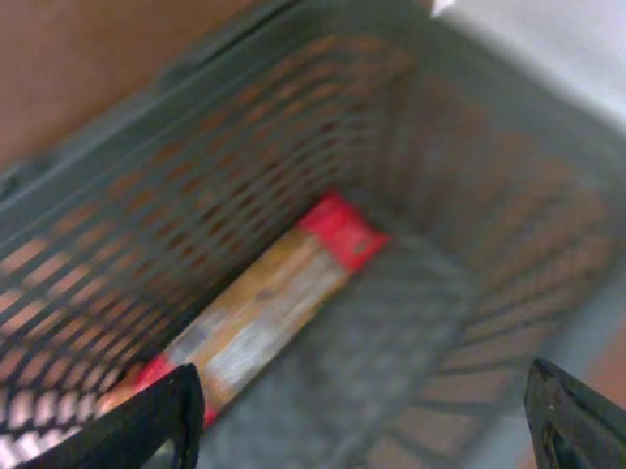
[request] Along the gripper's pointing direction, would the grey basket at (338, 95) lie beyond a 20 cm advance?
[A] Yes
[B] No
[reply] [A] Yes
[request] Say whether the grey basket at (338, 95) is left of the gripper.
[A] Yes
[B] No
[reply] [A] Yes
